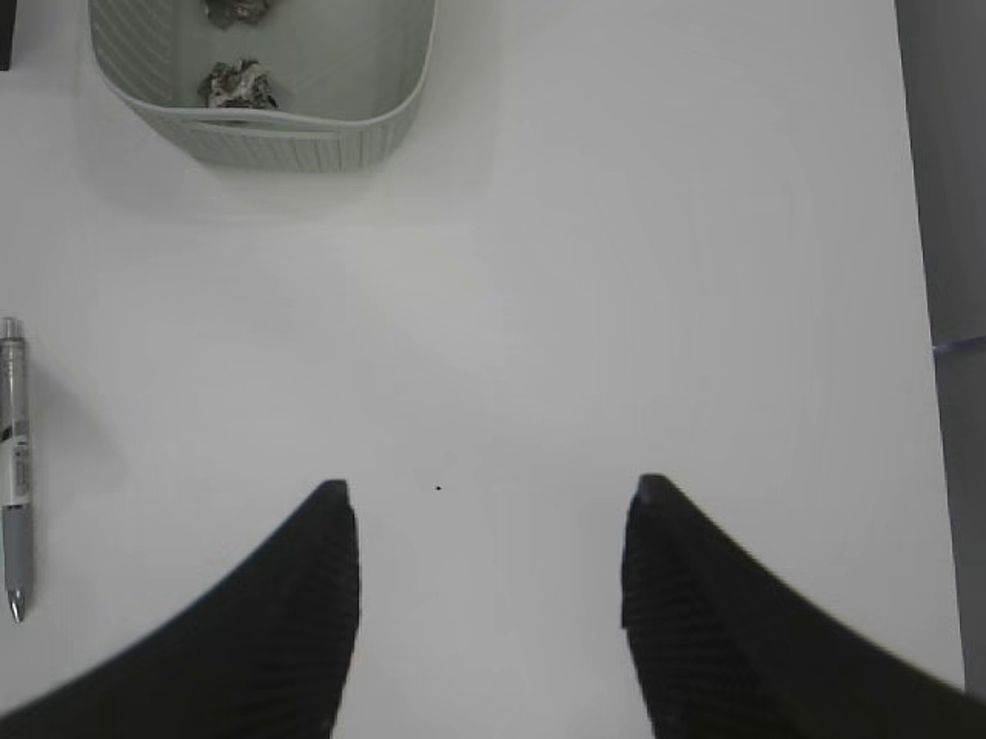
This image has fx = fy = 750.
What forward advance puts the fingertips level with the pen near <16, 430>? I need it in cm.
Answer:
23.5 cm
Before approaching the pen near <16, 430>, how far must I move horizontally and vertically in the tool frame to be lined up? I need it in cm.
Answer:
left 23.2 cm, down 12.5 cm
